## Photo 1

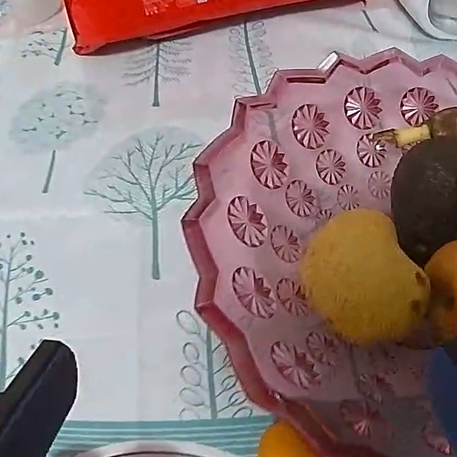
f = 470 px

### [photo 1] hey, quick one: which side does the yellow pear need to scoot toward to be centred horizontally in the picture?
left

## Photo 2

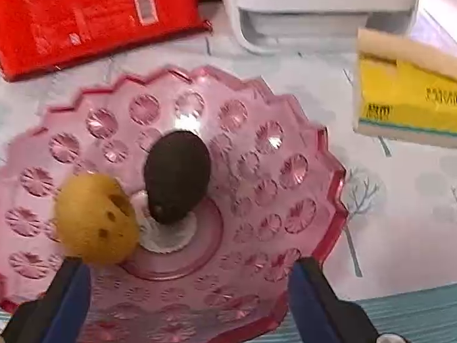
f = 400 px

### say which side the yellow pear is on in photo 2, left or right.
left

